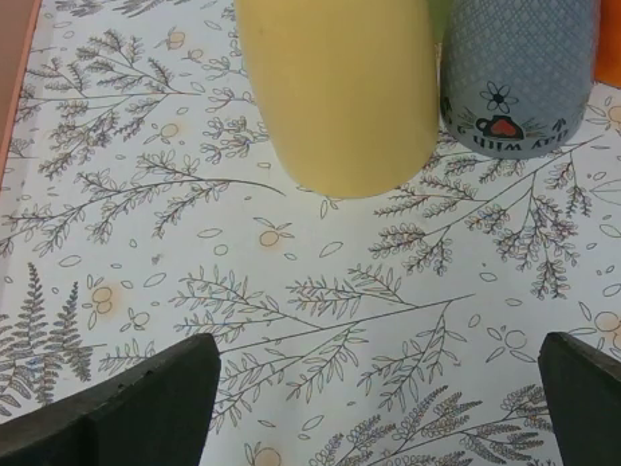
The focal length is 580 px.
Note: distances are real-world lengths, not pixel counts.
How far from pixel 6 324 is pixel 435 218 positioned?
197 mm

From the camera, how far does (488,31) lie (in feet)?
0.714

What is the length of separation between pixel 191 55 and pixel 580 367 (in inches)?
11.28

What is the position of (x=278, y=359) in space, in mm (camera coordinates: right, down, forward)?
(-12, 51, 236)

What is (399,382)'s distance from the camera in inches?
8.67

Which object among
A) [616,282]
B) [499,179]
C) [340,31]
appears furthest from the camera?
[499,179]

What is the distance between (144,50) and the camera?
35.1cm

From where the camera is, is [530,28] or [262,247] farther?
[262,247]

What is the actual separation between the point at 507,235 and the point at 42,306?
209 mm

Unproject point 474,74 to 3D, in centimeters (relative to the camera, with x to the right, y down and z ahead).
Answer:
(6.7, -6.4, 23.5)

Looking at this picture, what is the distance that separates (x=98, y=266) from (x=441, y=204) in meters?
0.160

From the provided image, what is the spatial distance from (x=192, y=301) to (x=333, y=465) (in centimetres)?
9.5

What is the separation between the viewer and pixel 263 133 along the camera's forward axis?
30.1 cm

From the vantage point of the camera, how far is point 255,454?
0.716 ft

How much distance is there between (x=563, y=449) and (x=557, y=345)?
0.024 metres

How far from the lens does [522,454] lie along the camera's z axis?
0.197m

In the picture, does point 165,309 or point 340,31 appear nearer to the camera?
point 340,31

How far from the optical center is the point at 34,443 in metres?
0.081

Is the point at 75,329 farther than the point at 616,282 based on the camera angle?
Yes

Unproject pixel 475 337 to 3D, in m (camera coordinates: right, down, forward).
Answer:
(0.066, 0.041, 0.222)

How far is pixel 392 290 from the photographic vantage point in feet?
0.790

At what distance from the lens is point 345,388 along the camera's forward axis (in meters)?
0.224

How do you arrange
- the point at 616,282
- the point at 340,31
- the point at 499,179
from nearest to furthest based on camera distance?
1. the point at 340,31
2. the point at 616,282
3. the point at 499,179
